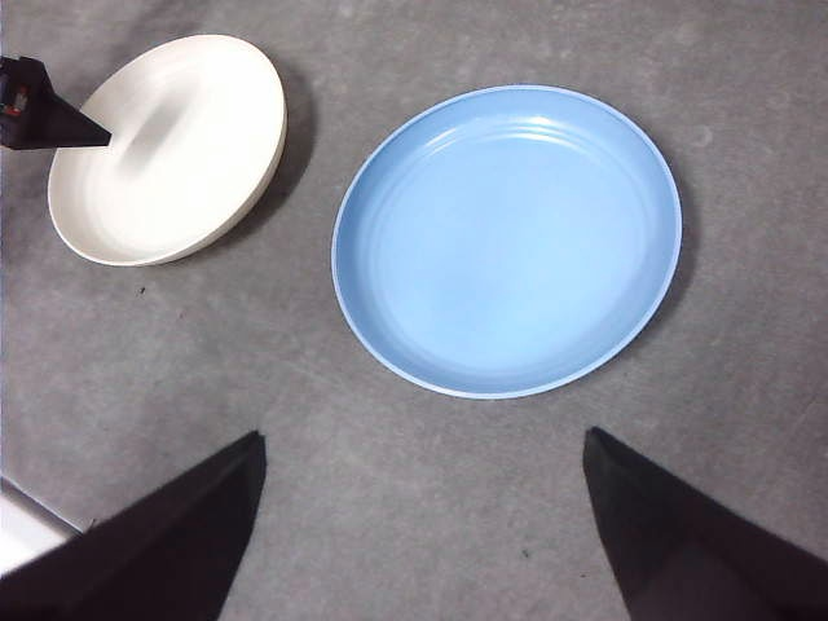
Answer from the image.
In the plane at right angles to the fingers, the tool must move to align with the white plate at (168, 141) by 201 mm left and 28 mm up.
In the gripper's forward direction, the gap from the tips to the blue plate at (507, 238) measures 243 mm.
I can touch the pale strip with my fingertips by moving 262 mm left, 195 mm down and 197 mm forward.
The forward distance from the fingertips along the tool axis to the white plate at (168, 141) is 374 mm.
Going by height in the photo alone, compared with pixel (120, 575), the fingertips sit higher.
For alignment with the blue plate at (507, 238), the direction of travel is right.
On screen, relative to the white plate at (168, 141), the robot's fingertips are lower.
